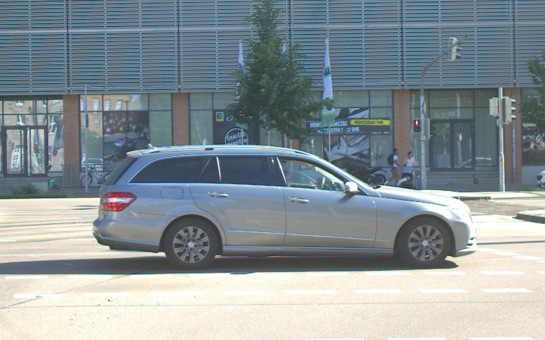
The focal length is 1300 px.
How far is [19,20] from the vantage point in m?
62.7

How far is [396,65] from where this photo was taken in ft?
205

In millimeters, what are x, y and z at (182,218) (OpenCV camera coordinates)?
(-1101, 594, 15873)

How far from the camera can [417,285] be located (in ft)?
47.1

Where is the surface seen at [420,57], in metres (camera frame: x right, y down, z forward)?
(7.09, -5.38, 62.49)

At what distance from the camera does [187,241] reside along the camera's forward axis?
15.6 meters

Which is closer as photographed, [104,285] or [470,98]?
[104,285]

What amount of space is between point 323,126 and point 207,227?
3979 centimetres

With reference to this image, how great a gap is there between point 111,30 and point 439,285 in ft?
163

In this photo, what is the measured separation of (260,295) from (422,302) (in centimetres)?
168

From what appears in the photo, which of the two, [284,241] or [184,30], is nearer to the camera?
[284,241]

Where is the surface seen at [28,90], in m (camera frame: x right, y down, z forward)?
(-11.81, -3.83, 62.72)

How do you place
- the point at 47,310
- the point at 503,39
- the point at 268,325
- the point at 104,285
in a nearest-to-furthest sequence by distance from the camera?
the point at 268,325, the point at 47,310, the point at 104,285, the point at 503,39

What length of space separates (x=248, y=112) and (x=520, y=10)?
1605 cm

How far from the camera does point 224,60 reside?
6251 cm

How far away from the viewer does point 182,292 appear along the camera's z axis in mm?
13431

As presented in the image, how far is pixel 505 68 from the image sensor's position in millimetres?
62343

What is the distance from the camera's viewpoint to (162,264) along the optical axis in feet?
50.8

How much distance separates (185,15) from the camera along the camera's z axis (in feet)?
205

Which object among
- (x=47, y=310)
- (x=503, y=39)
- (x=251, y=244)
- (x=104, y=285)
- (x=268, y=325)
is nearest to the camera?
(x=268, y=325)

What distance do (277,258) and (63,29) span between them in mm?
47761

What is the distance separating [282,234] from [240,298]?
275 cm

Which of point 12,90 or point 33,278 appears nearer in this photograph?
point 33,278
